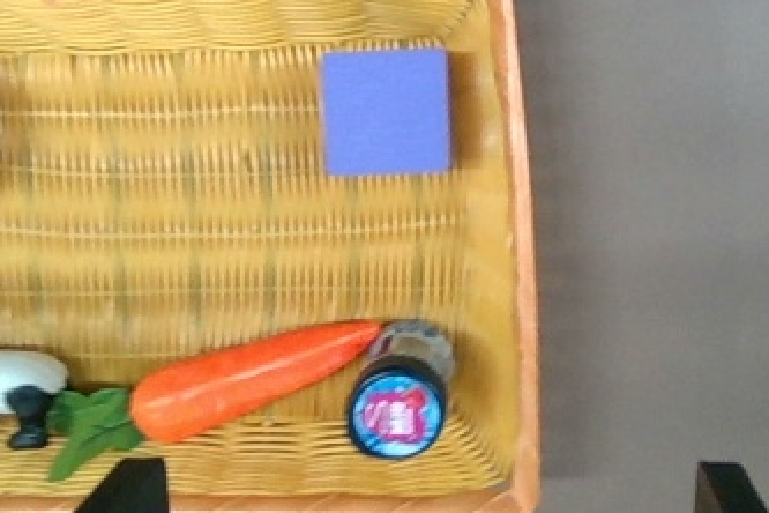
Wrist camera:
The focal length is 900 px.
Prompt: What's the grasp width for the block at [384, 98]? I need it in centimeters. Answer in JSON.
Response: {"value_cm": 6.2}

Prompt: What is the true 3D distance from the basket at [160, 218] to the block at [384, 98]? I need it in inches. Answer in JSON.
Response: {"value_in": 6.4}

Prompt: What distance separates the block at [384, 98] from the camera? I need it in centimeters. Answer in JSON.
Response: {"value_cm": 43.6}

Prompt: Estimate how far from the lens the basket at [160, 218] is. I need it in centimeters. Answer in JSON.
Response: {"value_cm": 50.5}

